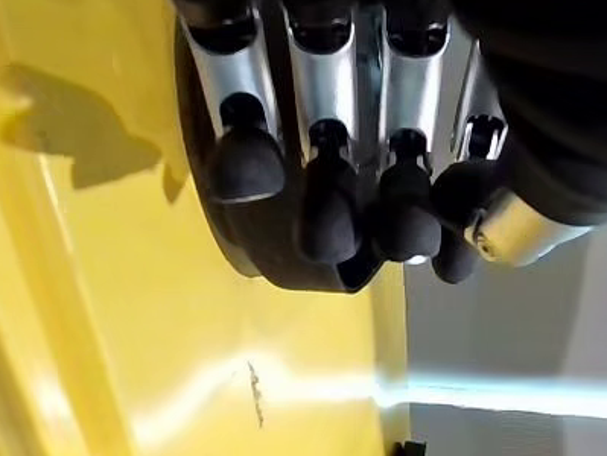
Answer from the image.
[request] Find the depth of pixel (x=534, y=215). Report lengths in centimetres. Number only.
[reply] 9
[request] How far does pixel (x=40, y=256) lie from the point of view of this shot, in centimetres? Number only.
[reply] 14
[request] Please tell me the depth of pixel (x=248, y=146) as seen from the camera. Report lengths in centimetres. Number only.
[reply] 13
